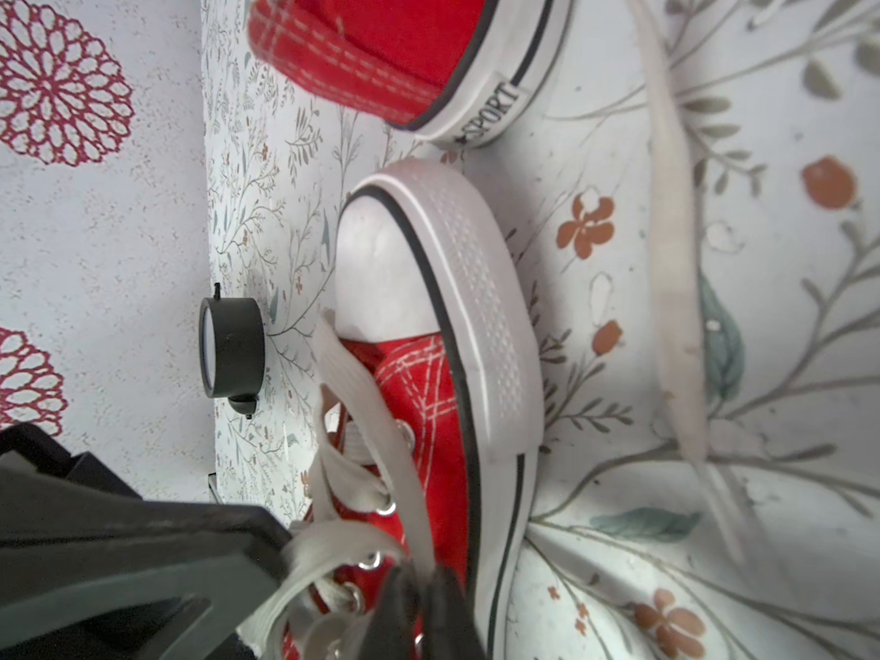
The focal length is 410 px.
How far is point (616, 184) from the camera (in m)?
0.10
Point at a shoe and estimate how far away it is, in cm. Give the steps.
Position in the image: (444, 67)
Opposite edges: (282, 73), (546, 73)
Span in the image = 546 - 282 = 264 px
Physical span ≈ 7.1 cm
Depth = focal length * physical span / span in the image = 410 * 7.1 / 264 = 11.0 cm
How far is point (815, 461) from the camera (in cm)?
7.7
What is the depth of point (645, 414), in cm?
10.2
